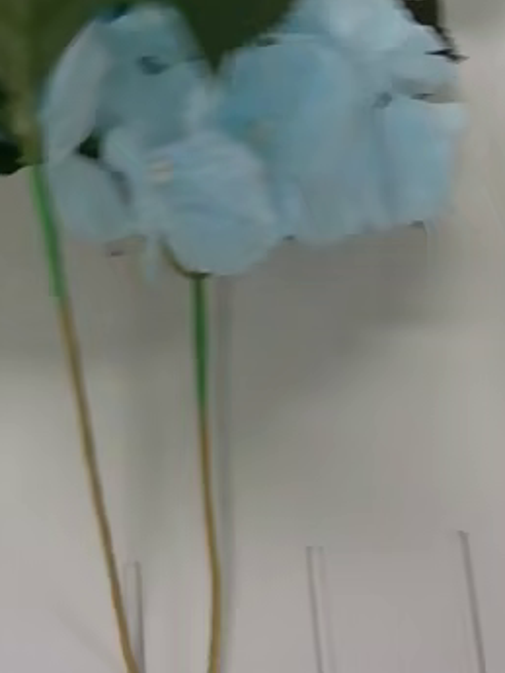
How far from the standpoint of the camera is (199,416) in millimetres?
266

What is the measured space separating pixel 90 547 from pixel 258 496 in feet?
0.189

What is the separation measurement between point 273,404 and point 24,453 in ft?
0.283

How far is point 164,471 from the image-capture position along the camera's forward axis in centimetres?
26.6

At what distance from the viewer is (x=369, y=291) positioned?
0.271 metres

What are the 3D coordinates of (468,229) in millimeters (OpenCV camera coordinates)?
(78, -39, 272)

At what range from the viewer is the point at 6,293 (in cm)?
27.4

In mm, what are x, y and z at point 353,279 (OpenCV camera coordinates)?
(36, -21, 271)

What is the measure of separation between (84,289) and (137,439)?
56 millimetres

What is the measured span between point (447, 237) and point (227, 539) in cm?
12.9

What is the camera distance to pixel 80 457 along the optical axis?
266 millimetres

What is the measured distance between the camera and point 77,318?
0.891ft

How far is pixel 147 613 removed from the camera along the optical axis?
0.855 feet

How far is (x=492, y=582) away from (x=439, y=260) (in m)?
0.108

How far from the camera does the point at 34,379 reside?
0.270 metres

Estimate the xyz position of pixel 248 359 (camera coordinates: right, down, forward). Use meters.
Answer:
(-0.001, 0.007, 0.269)

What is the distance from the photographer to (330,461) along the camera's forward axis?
265mm

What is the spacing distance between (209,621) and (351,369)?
0.307 ft
